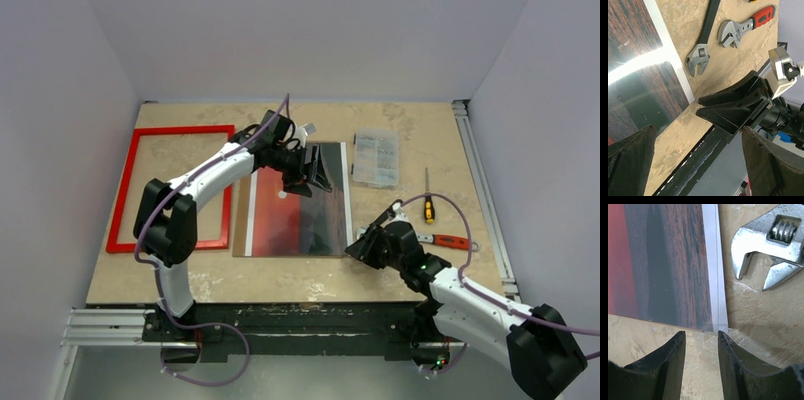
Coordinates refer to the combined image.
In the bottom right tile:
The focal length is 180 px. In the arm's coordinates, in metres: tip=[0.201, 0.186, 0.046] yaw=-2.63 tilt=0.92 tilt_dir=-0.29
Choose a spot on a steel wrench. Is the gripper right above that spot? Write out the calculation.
Steel wrench: pixel (771, 245)
Where the gripper would land: (719, 328)
Gap right in the image ≈ 0.047 m
Gap up in the image ≈ 0.070 m
Image right, in the arm's axes = (cos(yaw), sin(yaw)) = (cos(-2.63), sin(-2.63)) = (-0.872, -0.490)
Image up, in the arm's axes = (-sin(yaw), cos(yaw)) = (0.490, -0.872)
Move = gap right · image right + gap up · image up = 0.047 · (-0.872, -0.490) + 0.070 · (0.490, -0.872) = (-0.007, -0.084) m
Goal = tip + move = (0.201, 0.186) + (-0.007, -0.084) = (0.194, 0.102) m
Length of the move = √((-0.007)² + (-0.084)²) = 0.084 m
Lined up (within 0.02 m)? 0.084 ≥ 0.02, so no
